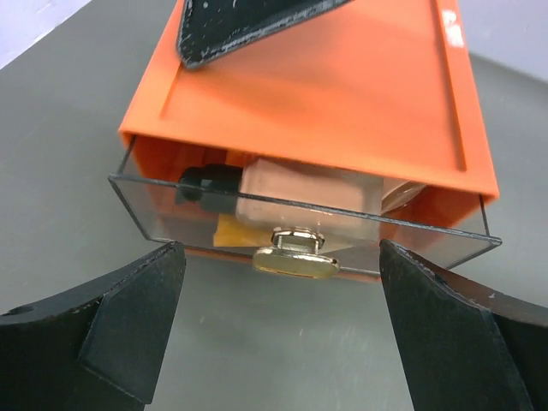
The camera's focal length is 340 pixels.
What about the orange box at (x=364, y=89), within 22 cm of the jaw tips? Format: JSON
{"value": true}
